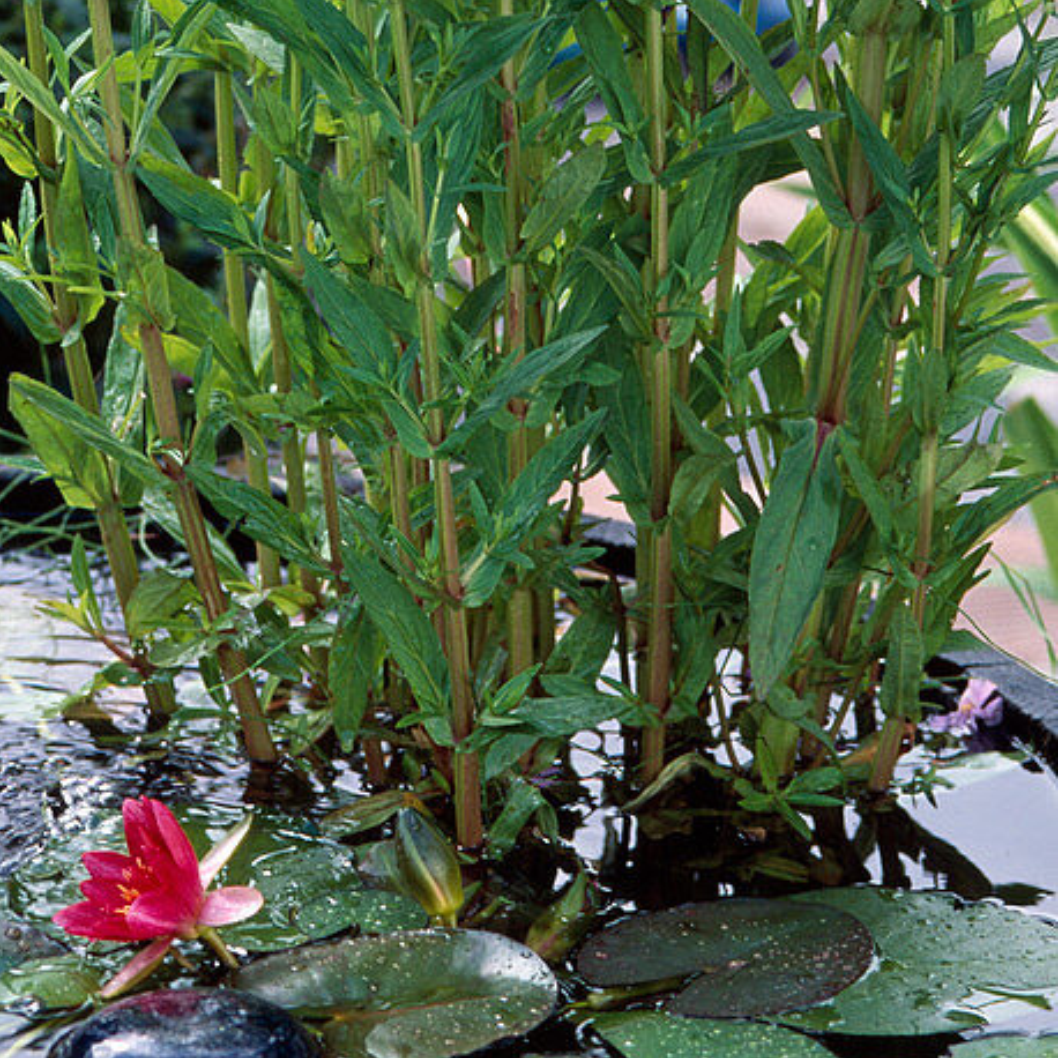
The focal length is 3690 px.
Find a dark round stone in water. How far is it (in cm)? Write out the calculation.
Pixel: (188, 1052)
Endpoints: (49, 1052), (317, 1052)
Size in pixels = 317 - 49 = 268 px
Actual size ≈ 8.7 cm
Distance = focal length × actual size / size in pixels = 3690 × 8.7 / 268 = 119.8 cm
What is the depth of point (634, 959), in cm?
127.0
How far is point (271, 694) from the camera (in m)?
1.413
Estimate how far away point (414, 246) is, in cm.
123.2
